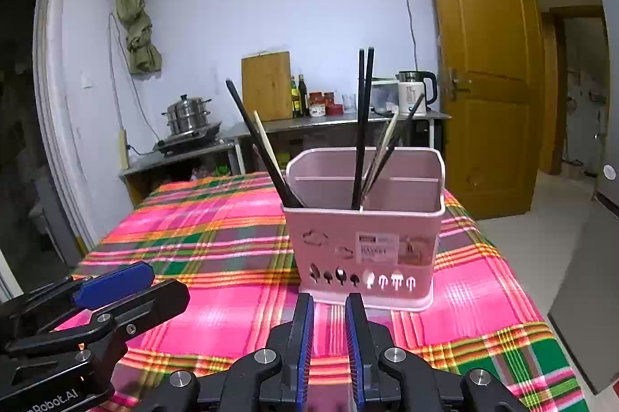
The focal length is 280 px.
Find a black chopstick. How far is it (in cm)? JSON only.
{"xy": [287, 197], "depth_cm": 25.3}
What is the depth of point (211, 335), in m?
0.259
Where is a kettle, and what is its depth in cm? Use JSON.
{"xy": [412, 85], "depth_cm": 117.1}
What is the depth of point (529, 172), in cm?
154.5
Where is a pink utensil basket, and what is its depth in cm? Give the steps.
Position in the image: (377, 250)
Edge pixels: (286, 220), (439, 230)
Size in pixels = √((439 − 286)² + (230 − 220)²) = 153 px
Real size ≈ 13.5 cm
Distance = focal length × real size / size in pixels = 280 × 13.5 / 153 = 24.7 cm
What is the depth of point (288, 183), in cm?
26.7
